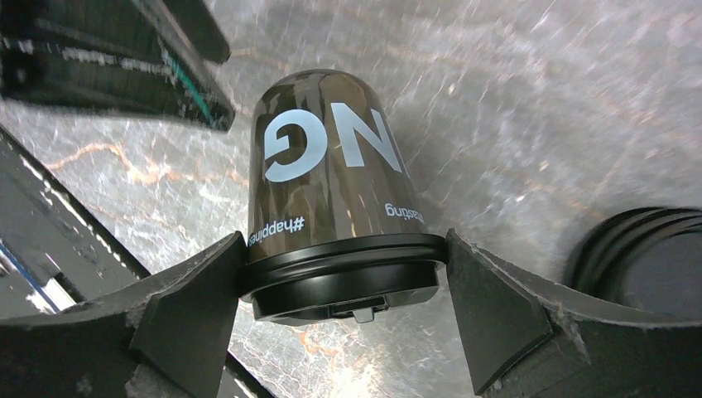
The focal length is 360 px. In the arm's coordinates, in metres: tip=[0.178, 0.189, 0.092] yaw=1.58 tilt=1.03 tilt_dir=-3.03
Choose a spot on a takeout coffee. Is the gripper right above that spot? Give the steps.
Takeout coffee: at (327, 166)
Going straight down, the gripper lands at: (345, 240)
Gap right in the picture ≈ -0.003 m
Gap up in the picture ≈ 0.026 m
Picture right, in the arm's axes = (cos(yaw), sin(yaw)) = (cos(1.58), sin(1.58)) = (-0.009, 1.000)
Picture up, in the arm's axes = (-sin(yaw), cos(yaw)) = (-1.000, -0.009)
Move = gap right · picture right + gap up · picture up = -0.003 · (-0.009, 1.000) + 0.026 · (-1.000, -0.009) = (-0.026, -0.003) m
Goal = tip + move = (0.178, 0.189) + (-0.026, -0.003) = (0.152, 0.186) m
Distance to move = √((-0.026)² + (-0.003)²) = 0.026 m
Lined up (within 0.02 m)? 0.026 ≥ 0.02, so no
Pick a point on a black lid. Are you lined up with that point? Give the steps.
Black lid: at (343, 269)
Going straight down, the gripper lands at: (345, 240)
Gap right in the picture ≈ 0.006 m
Gap up in the picture ≈ -0.010 m
Picture right, in the arm's axes = (cos(yaw), sin(yaw)) = (cos(1.58), sin(1.58)) = (-0.009, 1.000)
Picture up, in the arm's axes = (-sin(yaw), cos(yaw)) = (-1.000, -0.009)
Move = gap right · picture right + gap up · picture up = 0.006 · (-0.009, 1.000) + (-0.010) · (-1.000, -0.009) = (0.010, 0.006) m
Goal = tip + move = (0.178, 0.189) + (0.010, 0.006) = (0.188, 0.195) m
Distance to move = √(0.010² + 0.006²) = 0.012 m
Lined up (within 0.02 m)? 0.012 < 0.02, so yes
